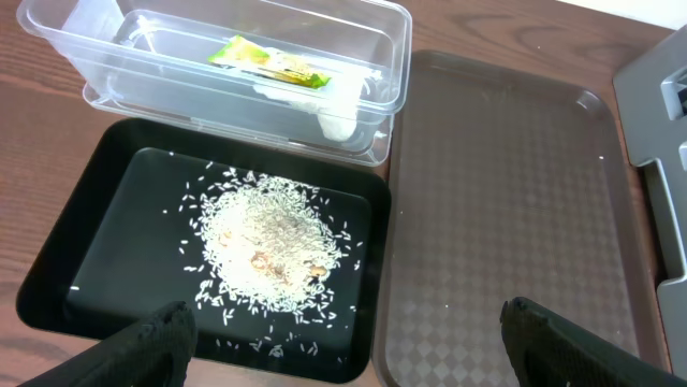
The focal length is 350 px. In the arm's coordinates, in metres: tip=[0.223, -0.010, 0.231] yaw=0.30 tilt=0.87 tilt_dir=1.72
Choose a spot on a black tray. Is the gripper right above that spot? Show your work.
Black tray: pixel (111, 254)
Where the gripper would land: (295, 334)
Gap right in the image ≈ -0.168 m
Gap up in the image ≈ 0.062 m
Image right, in the arm's axes = (cos(yaw), sin(yaw)) = (cos(0.30), sin(0.30)) = (0.955, 0.296)
Image up, in the arm's axes = (-sin(yaw), cos(yaw)) = (-0.296, 0.955)
Move = gap right × image right + gap up × image up = -0.168 × (0.955, 0.296) + 0.062 × (-0.296, 0.955) = (-0.179, 0.009) m
New position = tip + move = (0.223, -0.010) + (-0.179, 0.009) = (0.044, -0.001) m
Distance to move = √((-0.179)² + 0.009²) = 0.179 m
Lined up (within 0.02 m)? 0.179 ≥ 0.02, so no
